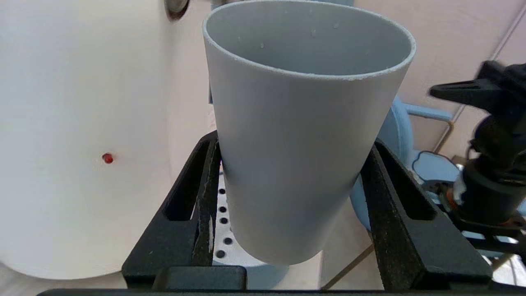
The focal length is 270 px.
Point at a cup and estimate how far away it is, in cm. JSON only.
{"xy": [296, 135], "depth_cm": 8.7}
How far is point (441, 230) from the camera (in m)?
0.081
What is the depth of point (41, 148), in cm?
17.1
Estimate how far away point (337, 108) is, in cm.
8.0
